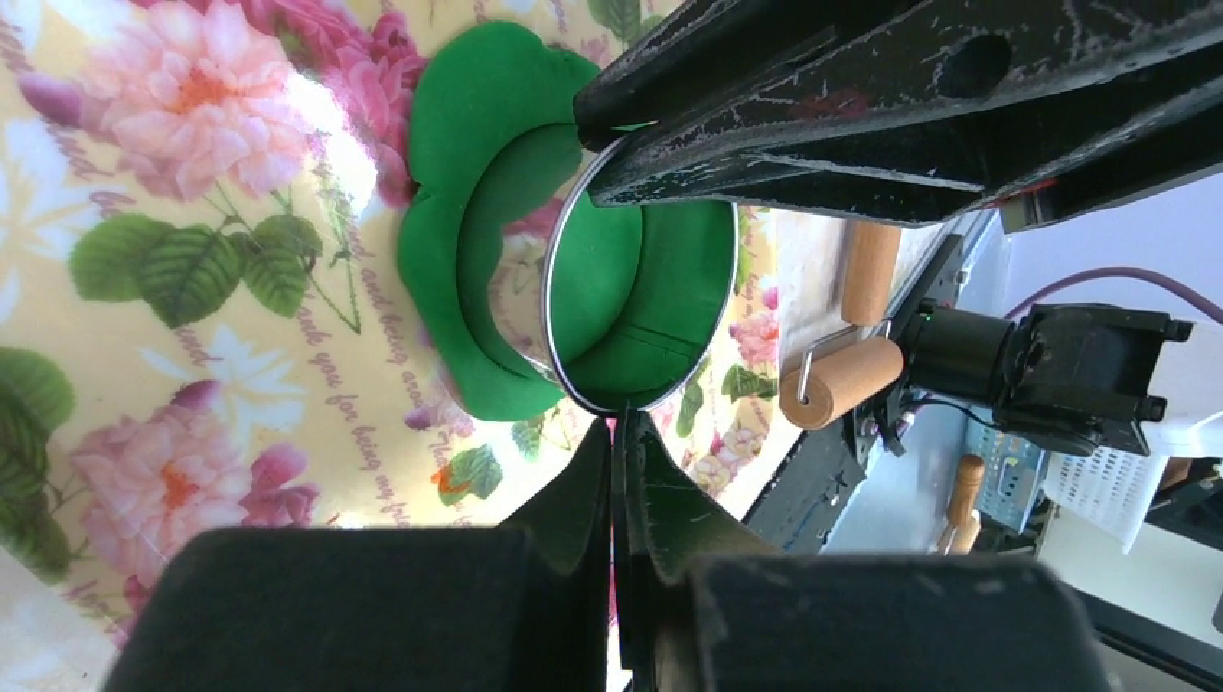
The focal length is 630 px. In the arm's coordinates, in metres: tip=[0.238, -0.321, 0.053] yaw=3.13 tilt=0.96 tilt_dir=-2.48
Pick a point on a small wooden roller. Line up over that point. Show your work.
Small wooden roller: pixel (851, 374)
Where the gripper would land: (532, 390)
Offset right in the picture ≈ 0.201 m
Offset up in the picture ≈ -0.051 m, after correcting for the viewing angle (in raw pixels, the point is above the landing spot)
Picture right, in the arm's axes = (cos(yaw), sin(yaw)) = (cos(3.13), sin(3.13)) = (-1.000, 0.012)
Picture up, in the arm's axes = (-sin(yaw), cos(yaw)) = (-0.012, -1.000)
Move = offset right * picture right + offset up * picture up = 0.201 * (-1.000, 0.012) + (-0.051) * (-0.012, -1.000) = (-0.200, 0.053) m
Target = tip + move = (0.238, -0.321) + (-0.200, 0.053) = (0.038, -0.268) m
Length of the move = sqrt((-0.200)^2 + 0.053^2) = 0.207 m
Lined up before moving (within 0.02 m)? 0.207 >= 0.02, so no
